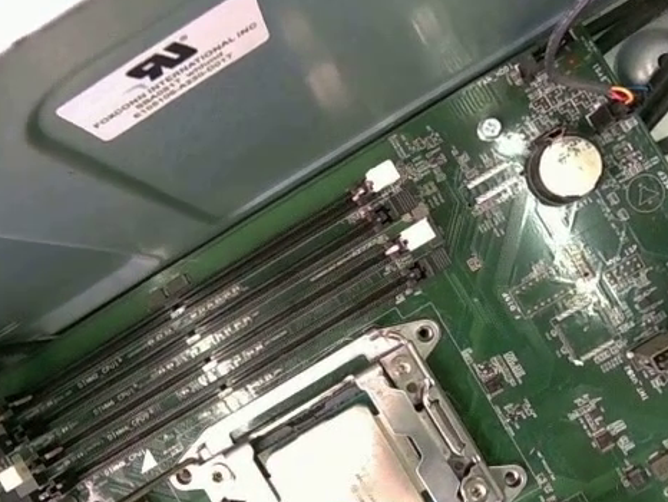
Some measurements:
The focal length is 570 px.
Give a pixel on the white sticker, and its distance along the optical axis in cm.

162,63, 8 cm

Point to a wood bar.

wood bar not found

